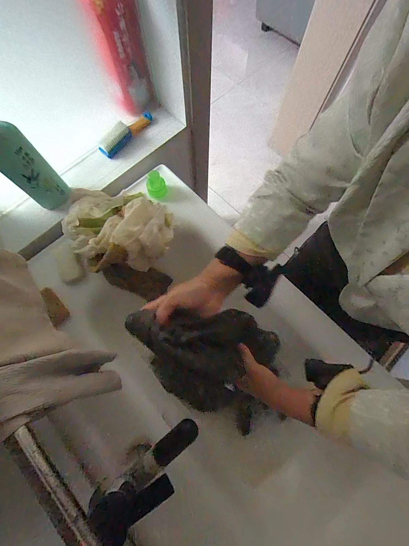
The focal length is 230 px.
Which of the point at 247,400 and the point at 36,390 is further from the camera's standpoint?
the point at 247,400

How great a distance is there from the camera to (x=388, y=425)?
271mm

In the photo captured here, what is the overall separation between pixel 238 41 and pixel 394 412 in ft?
8.005

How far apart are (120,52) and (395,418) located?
2.492 ft

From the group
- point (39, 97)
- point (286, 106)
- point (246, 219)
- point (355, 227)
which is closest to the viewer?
point (355, 227)

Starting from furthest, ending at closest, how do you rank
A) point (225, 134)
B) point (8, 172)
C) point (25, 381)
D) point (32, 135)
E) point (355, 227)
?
point (225, 134), point (32, 135), point (8, 172), point (355, 227), point (25, 381)

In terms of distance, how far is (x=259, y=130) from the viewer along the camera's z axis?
1.634 meters

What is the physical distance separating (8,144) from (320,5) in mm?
1263

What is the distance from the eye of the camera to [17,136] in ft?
1.242

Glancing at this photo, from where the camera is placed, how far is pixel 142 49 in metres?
0.522

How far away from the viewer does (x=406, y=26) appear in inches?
5.66

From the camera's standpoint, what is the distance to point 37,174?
0.438m

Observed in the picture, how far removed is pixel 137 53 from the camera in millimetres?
519

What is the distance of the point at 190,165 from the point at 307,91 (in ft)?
2.955

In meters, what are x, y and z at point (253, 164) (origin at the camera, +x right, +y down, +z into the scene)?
(0.334, -0.739, 1.572)

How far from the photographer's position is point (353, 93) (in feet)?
0.668

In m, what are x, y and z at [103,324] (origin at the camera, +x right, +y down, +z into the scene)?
(-0.220, 0.111, 0.503)

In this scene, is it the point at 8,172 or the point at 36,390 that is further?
the point at 8,172

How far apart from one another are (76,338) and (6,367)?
0.871 feet

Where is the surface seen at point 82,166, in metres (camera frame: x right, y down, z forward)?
(-0.294, -0.256, 0.557)

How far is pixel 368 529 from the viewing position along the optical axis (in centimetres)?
37.1

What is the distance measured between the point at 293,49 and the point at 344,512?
2.287 metres

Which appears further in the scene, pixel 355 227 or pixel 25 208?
pixel 25 208
